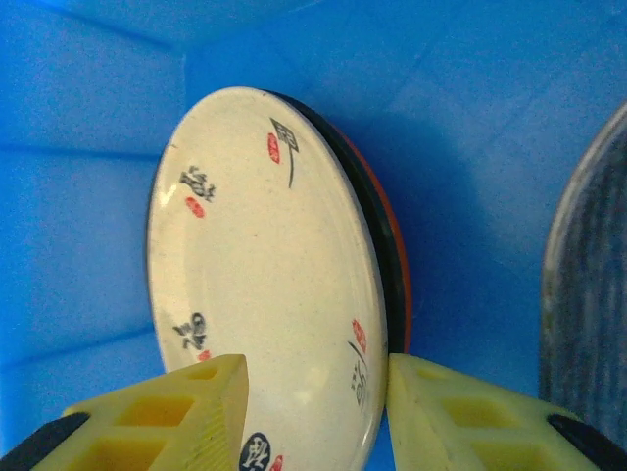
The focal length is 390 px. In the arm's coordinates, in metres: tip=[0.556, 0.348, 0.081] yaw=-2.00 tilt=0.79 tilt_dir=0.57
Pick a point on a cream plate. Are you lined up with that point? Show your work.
Cream plate: at (265, 265)
Where the gripper would land if lowered straight down: (412, 325)
Offset right in the image: about -0.055 m
Offset up in the image: about 0.018 m
Image right, in the arm's axes = (cos(yaw), sin(yaw)) = (cos(-2.00), sin(-2.00)) = (-0.416, -0.909)
Image up, in the arm's axes = (-sin(yaw), cos(yaw)) = (0.909, -0.416)
Move = offset right * image right + offset up * image up = -0.055 * (-0.416, -0.909) + 0.018 * (0.909, -0.416) = (0.039, 0.043) m
Target = tip + move = (0.556, 0.348) + (0.039, 0.043) = (0.595, 0.391) m
Distance to move = sqrt(0.039^2 + 0.043^2) = 0.058 m
Lined up (within 0.02 m)? 0.058 >= 0.02, so no
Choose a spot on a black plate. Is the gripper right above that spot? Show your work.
Black plate: at (387, 245)
Where the gripper would land if lowered straight down: (412, 325)
Offset right in the image: about 0.008 m (as if seen from straight overhead; perspective puts the point's pixel left of the landing spot)
Offset up in the image: about 0.030 m
Image right, in the arm's axes = (cos(yaw), sin(yaw)) = (cos(-2.00), sin(-2.00)) = (-0.416, -0.909)
Image up, in the arm's axes = (-sin(yaw), cos(yaw)) = (0.909, -0.416)
Move = offset right * image right + offset up * image up = 0.008 * (-0.416, -0.909) + 0.030 * (0.909, -0.416) = (0.024, -0.020) m
Target = tip + move = (0.556, 0.348) + (0.024, -0.020) = (0.580, 0.328) m
Distance to move = sqrt(0.024^2 + (-0.020)^2) = 0.031 m
Lined up (within 0.02 m)? 0.031 >= 0.02, so no
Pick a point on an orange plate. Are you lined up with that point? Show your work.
Orange plate: at (404, 294)
Where the gripper would land if lowered straight down: (412, 325)
Offset right in the image: about 0.011 m (as if seen from straight overhead; perspective puts the point's pixel left of the landing spot)
Offset up in the image: about 0.017 m
Image right, in the arm's axes = (cos(yaw), sin(yaw)) = (cos(-2.00), sin(-2.00)) = (-0.416, -0.909)
Image up, in the arm's axes = (-sin(yaw), cos(yaw)) = (0.909, -0.416)
Move = offset right * image right + offset up * image up = 0.011 * (-0.416, -0.909) + 0.017 * (0.909, -0.416) = (0.011, -0.017) m
Target = tip + move = (0.556, 0.348) + (0.011, -0.017) = (0.567, 0.331) m
Distance to move = sqrt(0.011^2 + (-0.017)^2) = 0.02025 m
Lined up (within 0.02 m)? 0.02025 >= 0.02, so no
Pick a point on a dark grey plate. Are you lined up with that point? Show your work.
Dark grey plate: at (588, 285)
Where the gripper would land if lowered straight down: (412, 325)
Offset right in the image: about 0.051 m
Offset up in the image: about 0.025 m
Image right, in the arm's axes = (cos(yaw), sin(yaw)) = (cos(-2.00), sin(-2.00)) = (-0.416, -0.909)
Image up, in the arm's axes = (-sin(yaw), cos(yaw)) = (0.909, -0.416)
Move = offset right * image right + offset up * image up = 0.051 * (-0.416, -0.909) + 0.025 * (0.909, -0.416) = (0.002, -0.057) m
Target = tip + move = (0.556, 0.348) + (0.002, -0.057) = (0.558, 0.291) m
Distance to move = sqrt(0.002^2 + (-0.057)^2) = 0.057 m
Lined up (within 0.02 m)? 0.057 >= 0.02, so no
